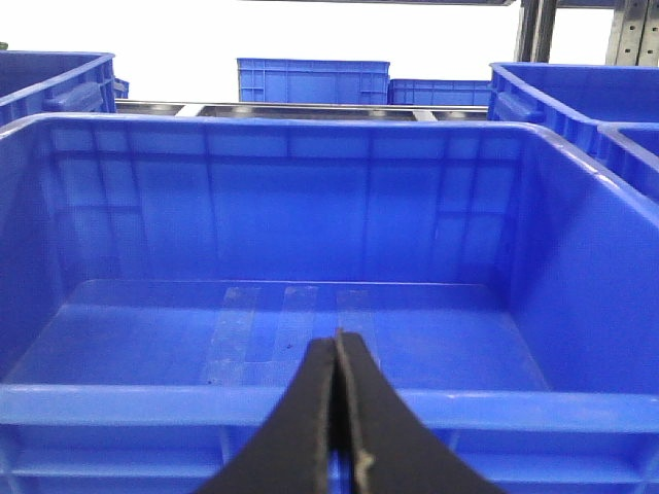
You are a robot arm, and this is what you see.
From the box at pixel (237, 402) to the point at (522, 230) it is 332 millimetres.
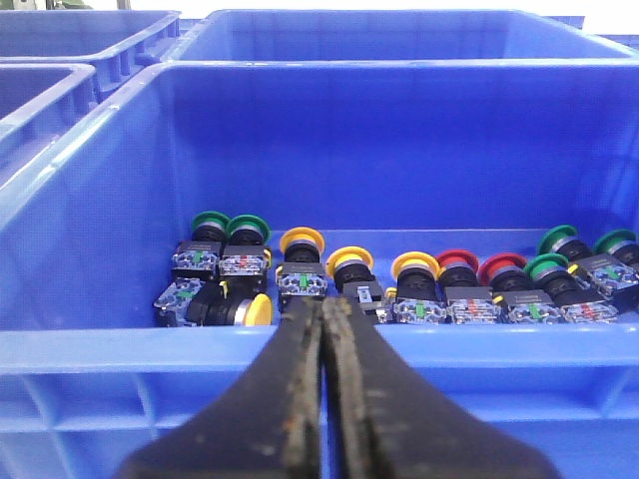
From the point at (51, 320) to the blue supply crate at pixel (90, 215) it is 62 millimetres.
